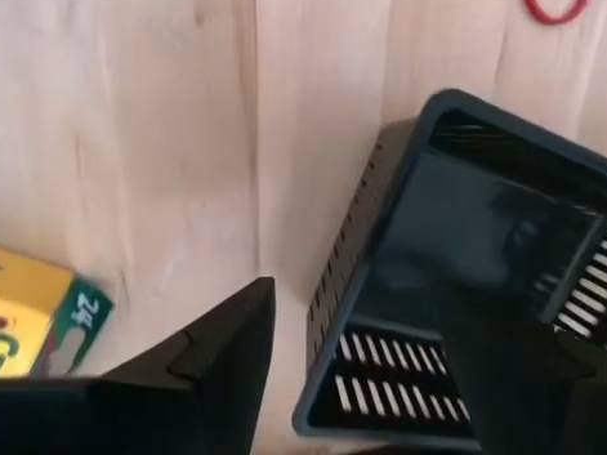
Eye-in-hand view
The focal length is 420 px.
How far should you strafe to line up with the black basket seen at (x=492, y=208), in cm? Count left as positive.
-6.3
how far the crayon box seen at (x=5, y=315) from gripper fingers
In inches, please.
4.1
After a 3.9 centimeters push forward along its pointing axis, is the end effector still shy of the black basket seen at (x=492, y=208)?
yep
